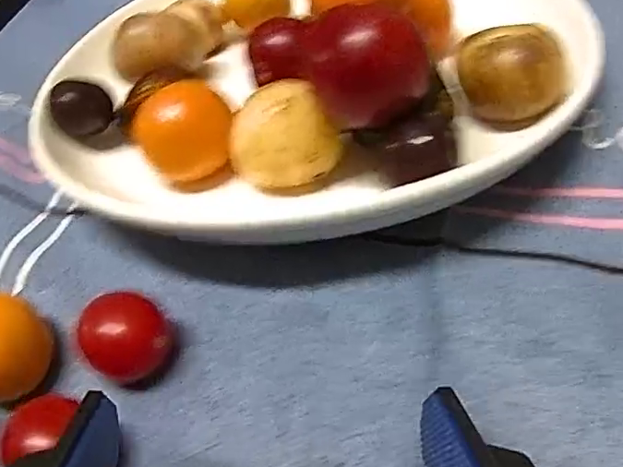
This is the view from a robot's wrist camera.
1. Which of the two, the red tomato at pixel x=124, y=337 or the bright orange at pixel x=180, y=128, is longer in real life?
the bright orange
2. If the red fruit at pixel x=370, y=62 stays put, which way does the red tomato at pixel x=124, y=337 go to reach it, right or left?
right
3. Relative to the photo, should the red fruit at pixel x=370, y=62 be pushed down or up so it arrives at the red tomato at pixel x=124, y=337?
down
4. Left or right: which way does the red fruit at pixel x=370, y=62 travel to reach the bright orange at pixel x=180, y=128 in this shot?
left
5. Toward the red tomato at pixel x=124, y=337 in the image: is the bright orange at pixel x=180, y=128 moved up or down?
down
